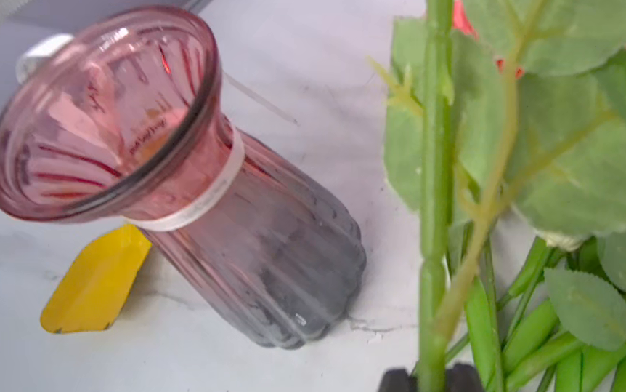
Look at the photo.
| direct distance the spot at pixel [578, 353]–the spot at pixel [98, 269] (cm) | 37.5 |
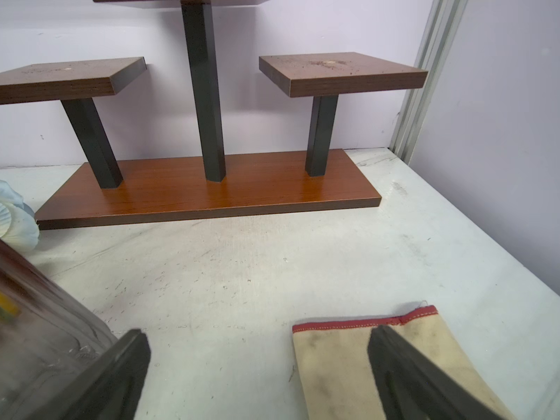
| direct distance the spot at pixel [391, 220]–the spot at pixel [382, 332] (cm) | 26.7 |
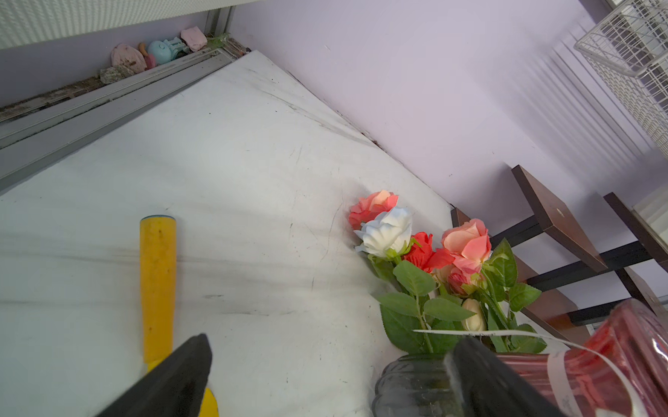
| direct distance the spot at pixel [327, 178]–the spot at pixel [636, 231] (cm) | 53.1 |
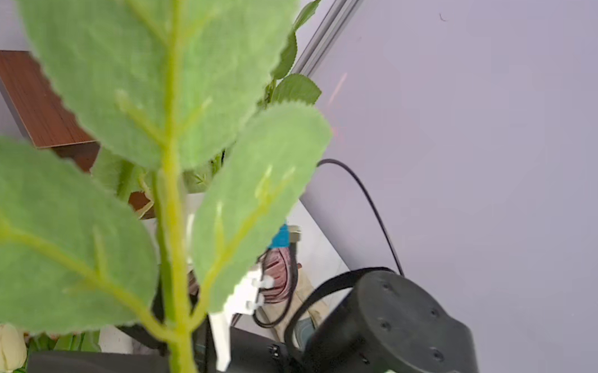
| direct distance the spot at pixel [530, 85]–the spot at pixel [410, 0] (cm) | 22.2 |
